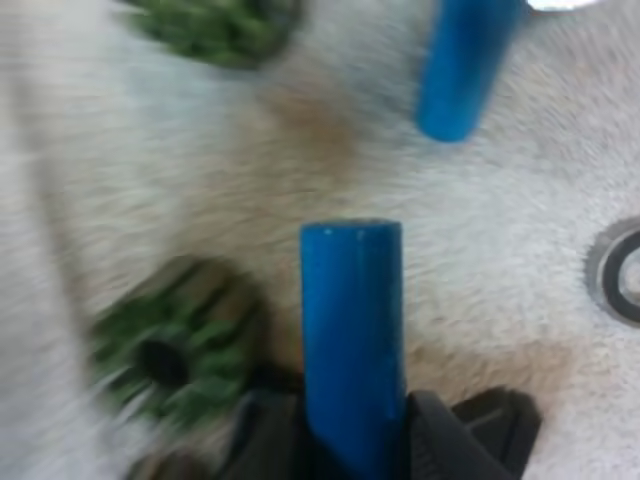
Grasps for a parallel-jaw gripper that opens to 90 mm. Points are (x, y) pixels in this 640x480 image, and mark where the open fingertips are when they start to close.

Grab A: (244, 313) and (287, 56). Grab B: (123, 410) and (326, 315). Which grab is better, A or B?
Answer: B

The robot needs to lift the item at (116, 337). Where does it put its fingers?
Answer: [[102, 262], [289, 385]]

